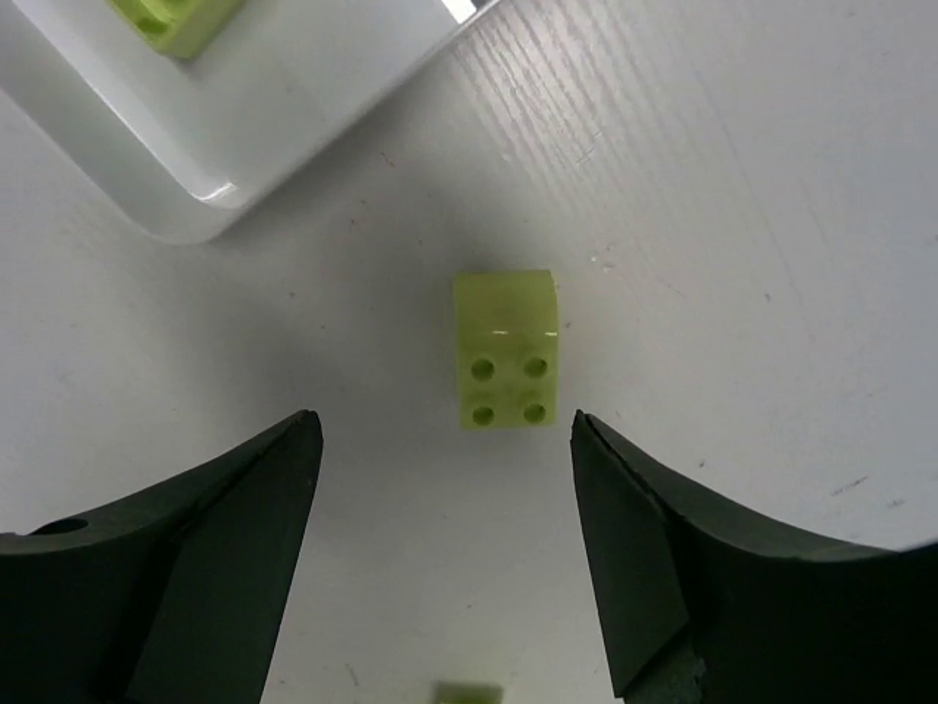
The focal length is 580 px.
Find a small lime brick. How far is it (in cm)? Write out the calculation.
Location: (506, 308)
Opposite edges: (504, 272), (511, 425)
Size in pixels = sqrt((511 - 504)**2 + (425 - 272)**2) = 153 px
Real size ~ 4.9 cm
Depth = focal length * real size / size in pixels = 580 * 4.9 / 153 = 18.6 cm
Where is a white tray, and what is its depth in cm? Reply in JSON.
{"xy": [186, 143], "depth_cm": 16.1}
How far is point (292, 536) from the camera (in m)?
0.129
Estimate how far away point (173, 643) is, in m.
0.077
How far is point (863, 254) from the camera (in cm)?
18.8
